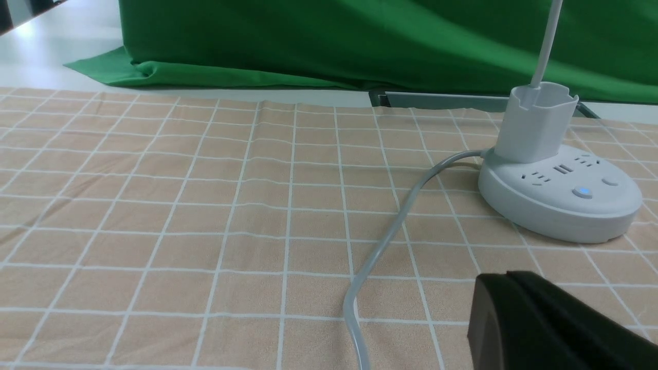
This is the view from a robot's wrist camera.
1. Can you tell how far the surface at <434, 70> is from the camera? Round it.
56 cm
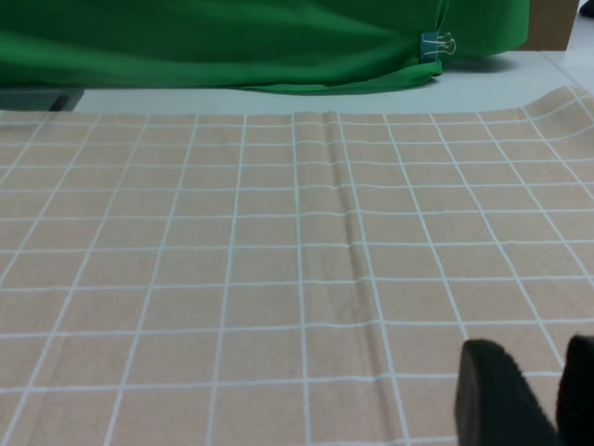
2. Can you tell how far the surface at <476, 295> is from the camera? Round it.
31 cm
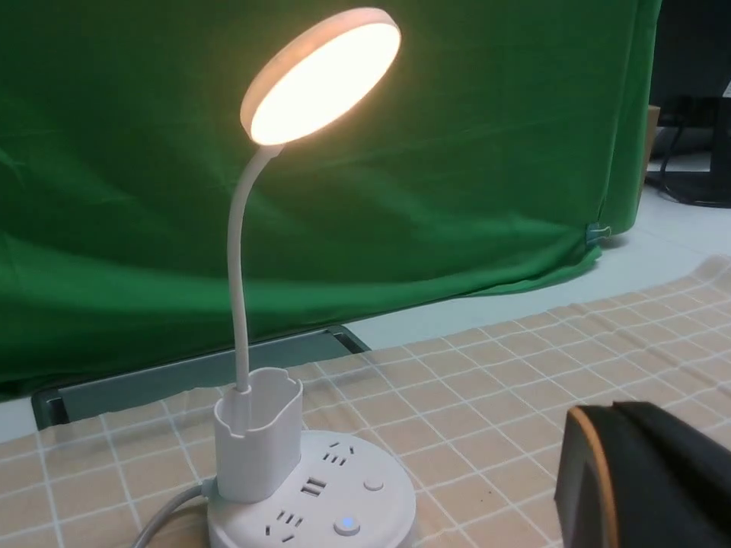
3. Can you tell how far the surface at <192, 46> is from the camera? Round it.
50 cm
